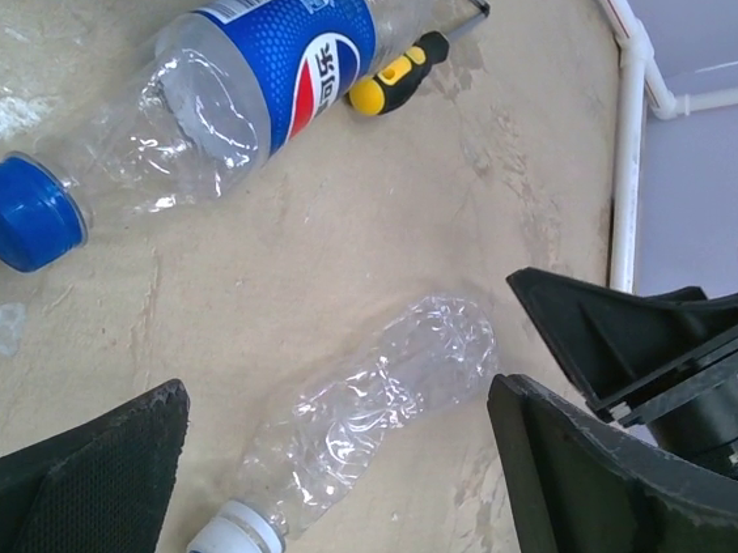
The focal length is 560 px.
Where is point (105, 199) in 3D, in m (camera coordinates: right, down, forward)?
(-0.081, -0.024, 0.175)

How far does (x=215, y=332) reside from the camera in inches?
9.90

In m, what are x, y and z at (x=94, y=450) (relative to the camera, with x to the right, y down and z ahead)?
(-0.045, 0.029, 0.093)

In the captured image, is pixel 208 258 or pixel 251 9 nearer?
pixel 251 9

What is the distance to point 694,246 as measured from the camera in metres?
0.814

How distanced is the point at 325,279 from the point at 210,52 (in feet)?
0.479

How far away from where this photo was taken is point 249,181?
267 mm

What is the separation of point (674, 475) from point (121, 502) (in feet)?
0.309

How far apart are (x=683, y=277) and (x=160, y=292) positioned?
800 millimetres

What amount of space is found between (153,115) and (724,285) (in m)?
0.831

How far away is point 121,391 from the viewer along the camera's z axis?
218 mm

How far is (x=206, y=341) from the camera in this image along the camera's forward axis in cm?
24.7

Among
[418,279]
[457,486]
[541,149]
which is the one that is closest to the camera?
[418,279]

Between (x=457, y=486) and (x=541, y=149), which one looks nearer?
(x=457, y=486)

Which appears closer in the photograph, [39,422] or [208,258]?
[39,422]

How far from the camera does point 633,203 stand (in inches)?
26.85

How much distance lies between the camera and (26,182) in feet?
0.509

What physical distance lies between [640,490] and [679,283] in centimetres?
85.3

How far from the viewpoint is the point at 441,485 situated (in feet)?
1.286

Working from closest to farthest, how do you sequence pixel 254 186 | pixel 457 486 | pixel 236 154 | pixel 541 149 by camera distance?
pixel 236 154 → pixel 254 186 → pixel 457 486 → pixel 541 149

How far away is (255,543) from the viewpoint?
22.0cm

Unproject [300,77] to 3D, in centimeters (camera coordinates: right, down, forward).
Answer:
(-2.6, -7.4, 21.3)
